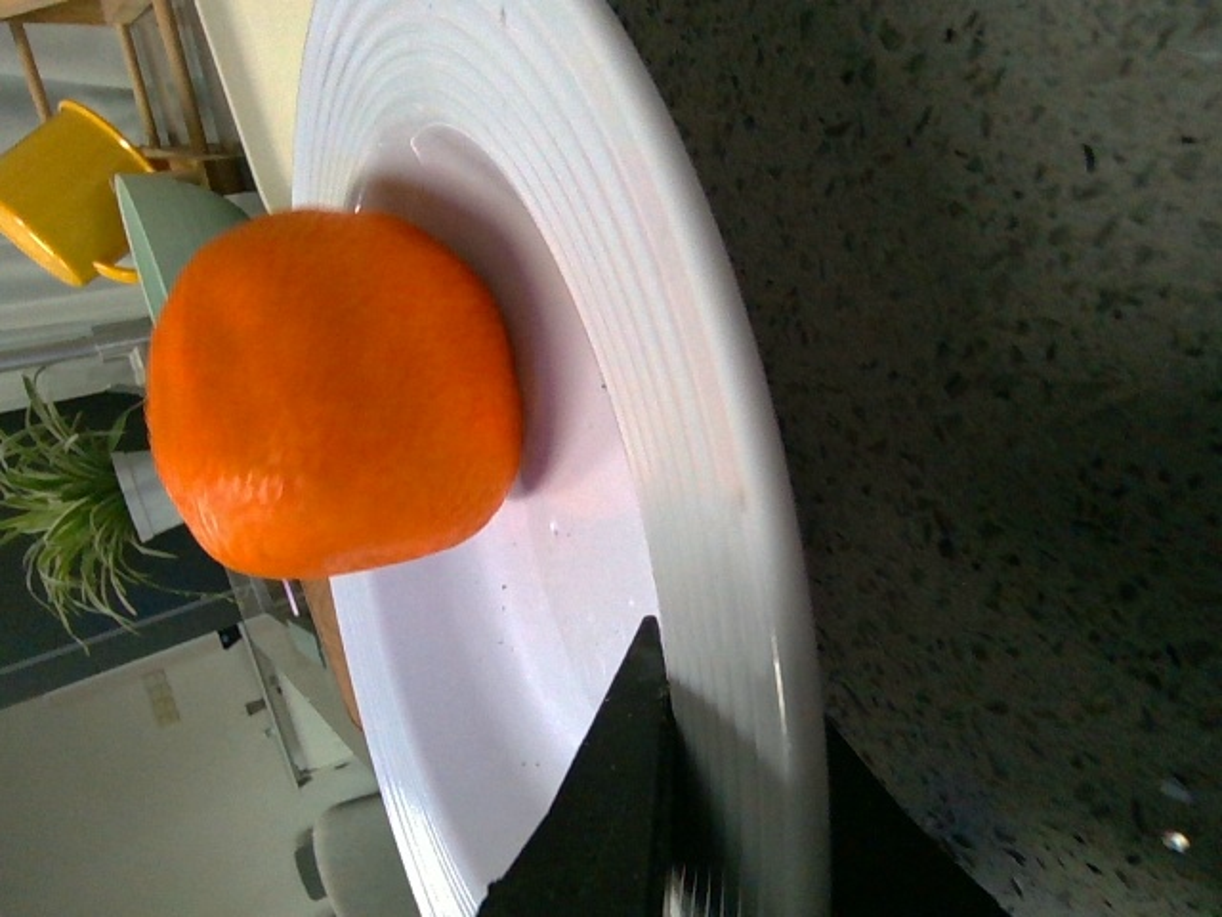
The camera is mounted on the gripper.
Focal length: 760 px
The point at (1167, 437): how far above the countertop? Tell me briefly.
The point at (1167, 437) is 0.000 meters above the countertop.
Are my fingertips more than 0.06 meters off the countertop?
Nope
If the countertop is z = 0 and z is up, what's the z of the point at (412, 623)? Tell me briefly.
The point at (412, 623) is 0.028 meters above the countertop.
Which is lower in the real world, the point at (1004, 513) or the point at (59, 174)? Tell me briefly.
The one that's lower is the point at (1004, 513).
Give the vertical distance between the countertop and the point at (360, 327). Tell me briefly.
The point at (360, 327) is 0.044 meters above the countertop.
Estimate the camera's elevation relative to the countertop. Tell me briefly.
The lens's height over the countertop is 0.084 meters.
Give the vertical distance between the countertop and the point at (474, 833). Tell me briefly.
Relative to the countertop, the height of the point at (474, 833) is 0.037 meters.
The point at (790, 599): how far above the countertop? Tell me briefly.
Relative to the countertop, the height of the point at (790, 599) is 0.044 meters.
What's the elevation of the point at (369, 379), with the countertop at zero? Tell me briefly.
The point at (369, 379) is 0.045 meters above the countertop.
